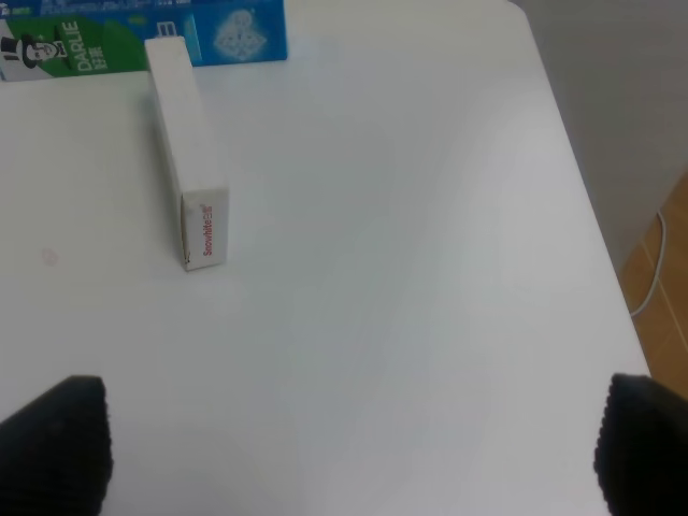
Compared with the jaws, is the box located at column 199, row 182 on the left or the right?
Left
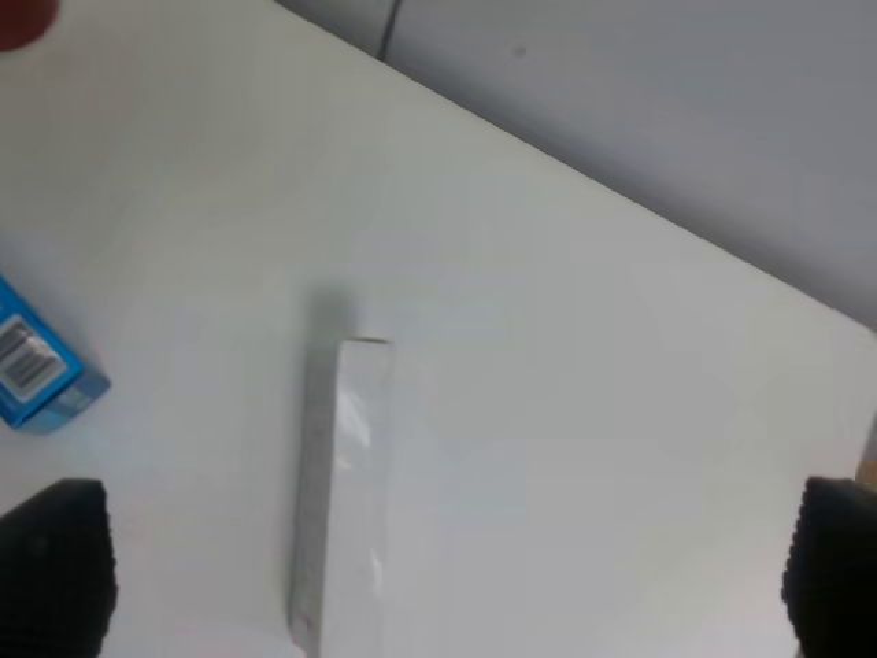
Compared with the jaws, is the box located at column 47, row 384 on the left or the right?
Left
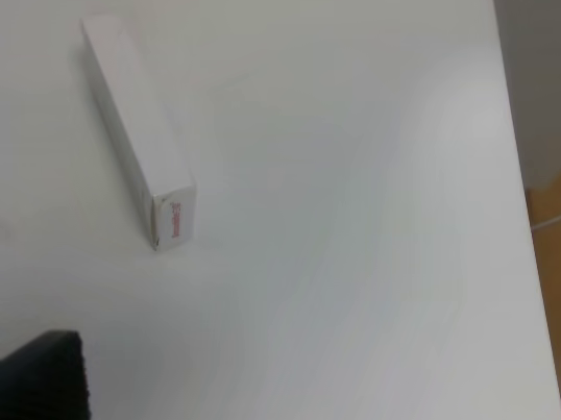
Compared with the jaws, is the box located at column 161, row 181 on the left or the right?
Left
